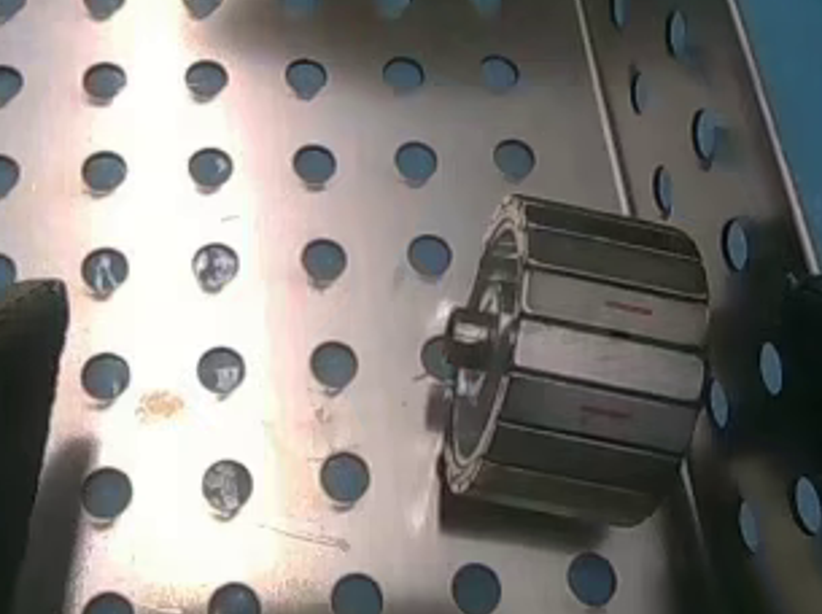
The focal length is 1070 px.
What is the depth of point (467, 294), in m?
0.147
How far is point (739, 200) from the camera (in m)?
0.127
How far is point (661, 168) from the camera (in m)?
0.146
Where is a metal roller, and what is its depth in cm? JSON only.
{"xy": [572, 348], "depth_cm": 11.1}
